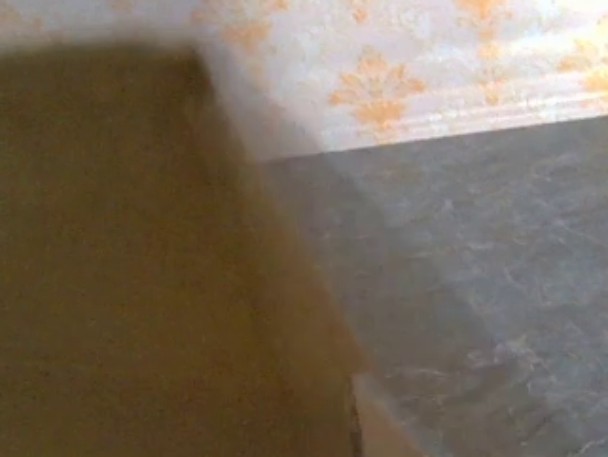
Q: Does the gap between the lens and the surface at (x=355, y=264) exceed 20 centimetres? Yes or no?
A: yes
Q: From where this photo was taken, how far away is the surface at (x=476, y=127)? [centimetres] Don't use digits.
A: forty-seven centimetres
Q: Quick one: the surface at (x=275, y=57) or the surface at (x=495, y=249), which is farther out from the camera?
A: the surface at (x=275, y=57)
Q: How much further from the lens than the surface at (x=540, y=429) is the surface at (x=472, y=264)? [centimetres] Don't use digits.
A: nine centimetres
